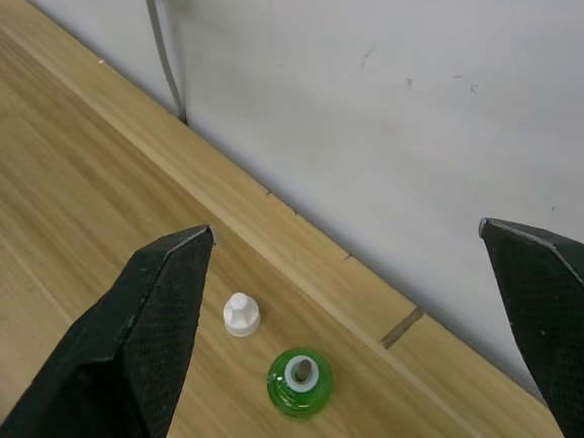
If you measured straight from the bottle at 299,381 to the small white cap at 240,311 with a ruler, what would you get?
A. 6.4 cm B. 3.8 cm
A.
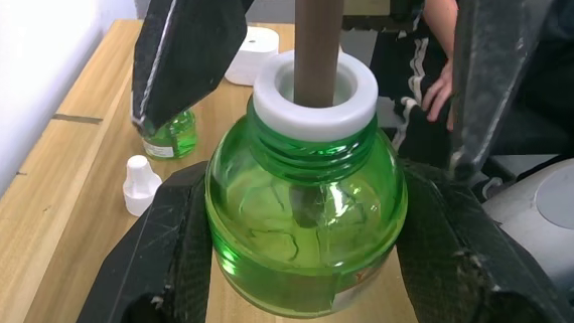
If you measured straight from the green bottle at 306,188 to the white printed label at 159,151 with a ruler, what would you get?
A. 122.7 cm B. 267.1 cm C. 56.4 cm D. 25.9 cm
D.
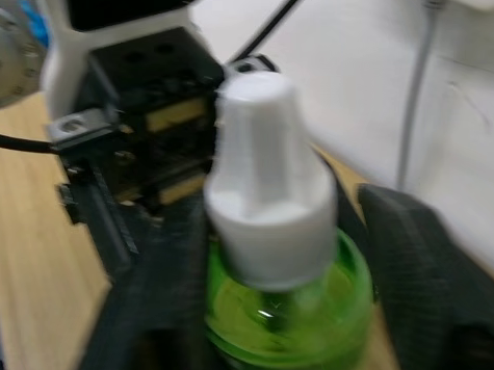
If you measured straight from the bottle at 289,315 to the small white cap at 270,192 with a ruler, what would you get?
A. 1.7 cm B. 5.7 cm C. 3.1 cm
C.
